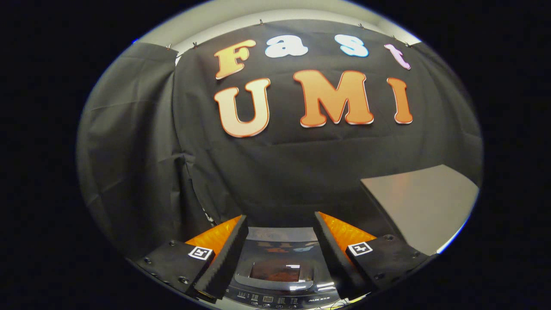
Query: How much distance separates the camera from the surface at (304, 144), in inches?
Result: About 25.9 inches
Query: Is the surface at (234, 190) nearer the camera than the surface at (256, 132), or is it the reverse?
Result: The surface at (256, 132)
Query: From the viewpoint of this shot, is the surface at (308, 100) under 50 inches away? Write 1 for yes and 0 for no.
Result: 1
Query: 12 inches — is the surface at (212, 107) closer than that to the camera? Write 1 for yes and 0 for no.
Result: 0
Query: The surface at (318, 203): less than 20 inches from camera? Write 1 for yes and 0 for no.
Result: 0
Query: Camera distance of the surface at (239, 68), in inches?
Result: About 24.3 inches
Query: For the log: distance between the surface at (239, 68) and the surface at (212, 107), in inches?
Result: About 12.2 inches
